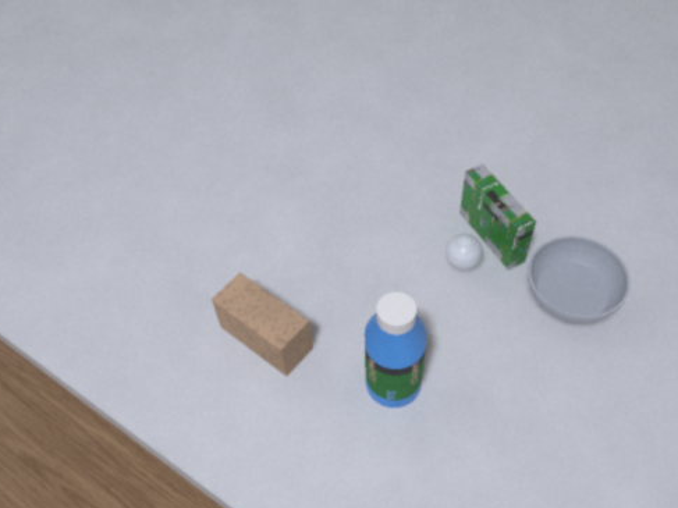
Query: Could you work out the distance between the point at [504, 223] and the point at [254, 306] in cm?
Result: 24 centimeters.
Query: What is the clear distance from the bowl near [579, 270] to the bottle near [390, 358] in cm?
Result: 12 centimeters.
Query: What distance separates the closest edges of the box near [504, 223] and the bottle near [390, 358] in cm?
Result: 14 centimeters.
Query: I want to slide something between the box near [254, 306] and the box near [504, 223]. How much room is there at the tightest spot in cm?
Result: 21 centimeters.
